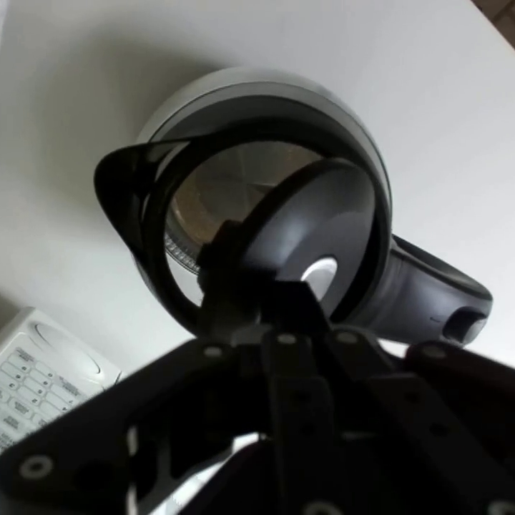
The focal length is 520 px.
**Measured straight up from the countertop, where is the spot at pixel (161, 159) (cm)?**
Around 20.9 cm.

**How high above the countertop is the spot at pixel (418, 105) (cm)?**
Around 0.0 cm.

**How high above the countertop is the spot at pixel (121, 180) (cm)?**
Around 20.7 cm.

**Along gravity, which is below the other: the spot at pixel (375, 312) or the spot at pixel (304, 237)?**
The spot at pixel (375, 312).

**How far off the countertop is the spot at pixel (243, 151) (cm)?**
Around 20.8 cm.

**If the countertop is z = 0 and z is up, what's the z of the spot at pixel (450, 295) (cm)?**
Around 19.6 cm.

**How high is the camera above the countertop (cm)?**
Around 43.3 cm.

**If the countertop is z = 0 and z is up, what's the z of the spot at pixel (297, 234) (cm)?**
Around 25.7 cm.

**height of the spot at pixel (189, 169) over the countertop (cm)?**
Around 21.4 cm.

